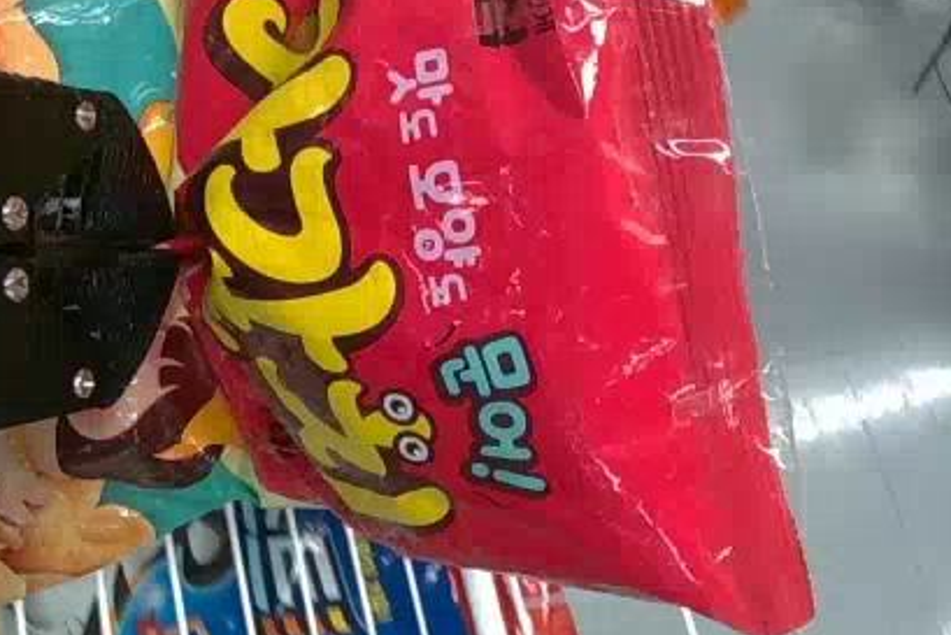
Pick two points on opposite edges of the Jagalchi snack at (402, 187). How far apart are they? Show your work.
Real span ≈ 9.9 cm
Edges: (179, 212), (734, 151)
Span in pixels = √((734 - 179)² + (212 - 151)²) = 558 px
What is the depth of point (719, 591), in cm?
14.1
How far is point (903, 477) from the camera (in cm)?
278.5
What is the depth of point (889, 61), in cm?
368.4
